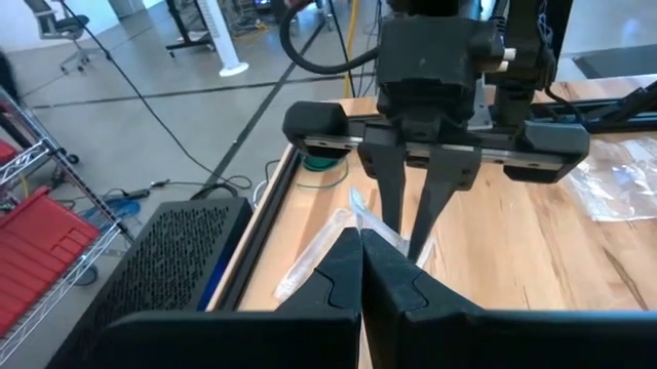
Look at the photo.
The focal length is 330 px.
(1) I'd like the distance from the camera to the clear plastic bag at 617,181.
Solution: ~44 cm.
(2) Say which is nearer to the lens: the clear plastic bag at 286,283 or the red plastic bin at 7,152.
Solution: The clear plastic bag.
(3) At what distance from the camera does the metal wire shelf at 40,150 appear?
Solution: ~90 cm.
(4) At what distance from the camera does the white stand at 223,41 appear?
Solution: ~330 cm.
